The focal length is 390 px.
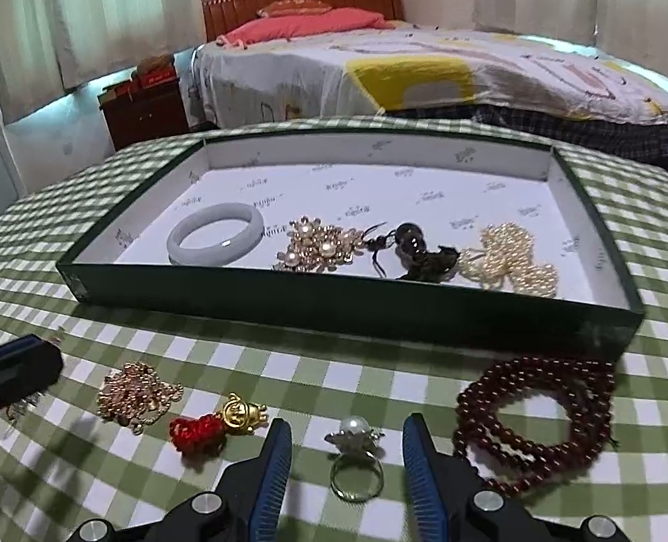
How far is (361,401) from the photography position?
14.9cm

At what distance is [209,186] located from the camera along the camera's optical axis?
338 mm

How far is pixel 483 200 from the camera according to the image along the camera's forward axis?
26.9 cm

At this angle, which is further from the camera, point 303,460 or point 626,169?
point 626,169

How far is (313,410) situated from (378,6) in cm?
292.1

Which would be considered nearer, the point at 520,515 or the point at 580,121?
the point at 520,515

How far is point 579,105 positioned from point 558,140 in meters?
0.101

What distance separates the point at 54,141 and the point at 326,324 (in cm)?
264.4

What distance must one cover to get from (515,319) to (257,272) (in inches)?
4.34

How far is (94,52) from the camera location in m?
1.689

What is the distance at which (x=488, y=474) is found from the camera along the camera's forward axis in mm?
114

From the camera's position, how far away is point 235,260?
236mm

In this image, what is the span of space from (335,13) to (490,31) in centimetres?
85.0

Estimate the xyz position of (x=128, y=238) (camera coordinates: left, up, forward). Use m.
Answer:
(0.159, 0.031, 0.272)

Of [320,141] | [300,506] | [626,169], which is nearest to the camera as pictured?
[300,506]

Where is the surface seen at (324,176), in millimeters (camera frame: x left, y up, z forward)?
(8, 80, 321)

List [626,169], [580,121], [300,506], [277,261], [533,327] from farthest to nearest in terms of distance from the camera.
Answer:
[580,121]
[626,169]
[277,261]
[533,327]
[300,506]

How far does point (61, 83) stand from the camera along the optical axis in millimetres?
1661

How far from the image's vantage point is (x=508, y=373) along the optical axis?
141mm

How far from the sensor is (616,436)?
0.384ft

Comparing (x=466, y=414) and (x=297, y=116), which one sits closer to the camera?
(x=466, y=414)

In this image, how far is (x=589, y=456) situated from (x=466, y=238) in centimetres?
15.2

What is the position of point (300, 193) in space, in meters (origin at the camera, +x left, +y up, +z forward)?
(0.026, 0.061, 0.300)
